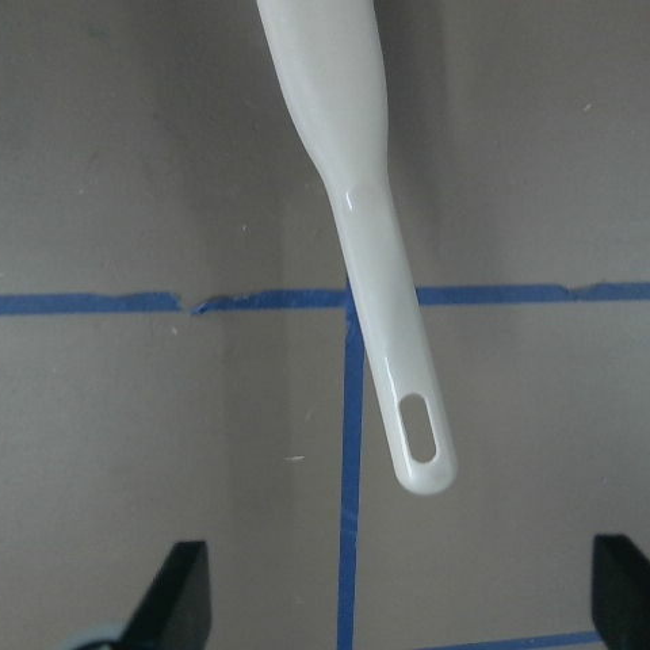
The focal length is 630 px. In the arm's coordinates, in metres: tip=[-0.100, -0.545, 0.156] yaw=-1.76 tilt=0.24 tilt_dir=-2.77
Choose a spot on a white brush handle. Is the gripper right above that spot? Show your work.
White brush handle: at (325, 48)
Where the gripper would land: (334, 348)
Gap right in the image ≈ -0.006 m
Gap up in the image ≈ 0.132 m
Image right, in the arm's axes = (cos(yaw), sin(yaw)) = (cos(-1.76), sin(-1.76)) = (-0.188, -0.982)
Image up, in the arm's axes = (-sin(yaw), cos(yaw)) = (0.982, -0.188)
Move = gap right × image right + gap up × image up = -0.006 × (-0.188, -0.982) + 0.132 × (0.982, -0.188) = (0.131, -0.019) m
Target = tip + move = (-0.100, -0.545) + (0.131, -0.019) = (0.031, -0.564) m
Distance to move = √(0.131² + (-0.019)²) = 0.132 m
Lined up (within 0.02 m)? 0.132 ≥ 0.02, so no
